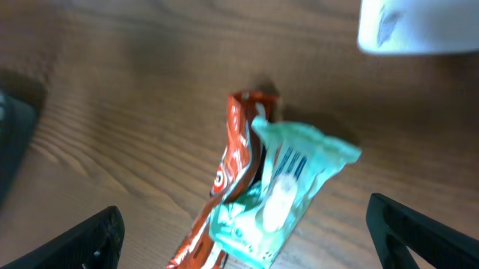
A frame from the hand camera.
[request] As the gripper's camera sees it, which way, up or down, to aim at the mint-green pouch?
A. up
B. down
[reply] B. down
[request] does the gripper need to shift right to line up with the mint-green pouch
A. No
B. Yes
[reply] B. Yes
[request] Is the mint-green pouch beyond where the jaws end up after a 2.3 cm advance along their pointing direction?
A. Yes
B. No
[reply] A. Yes
